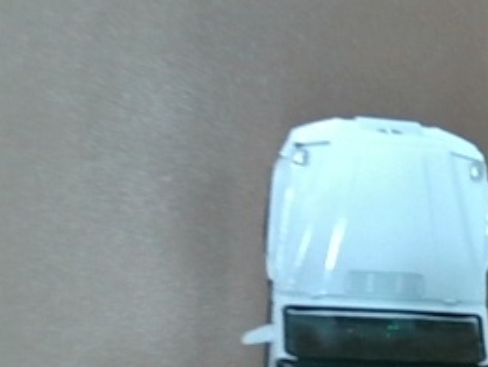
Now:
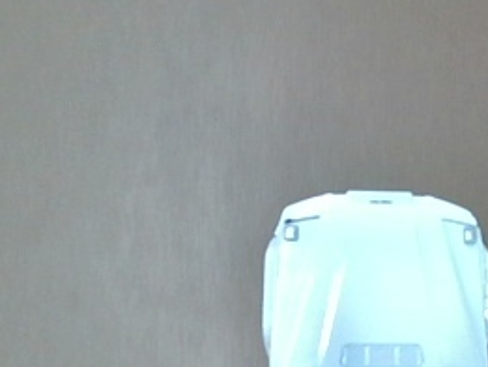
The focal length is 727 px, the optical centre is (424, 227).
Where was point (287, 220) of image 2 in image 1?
moved
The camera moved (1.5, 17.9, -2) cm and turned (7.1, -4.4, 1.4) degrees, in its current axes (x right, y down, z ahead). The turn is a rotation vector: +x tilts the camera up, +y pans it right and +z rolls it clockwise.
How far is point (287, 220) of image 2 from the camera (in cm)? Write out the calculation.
In image 1: it moved, so can't triangulate
Depth by eye: about 15.6 cm
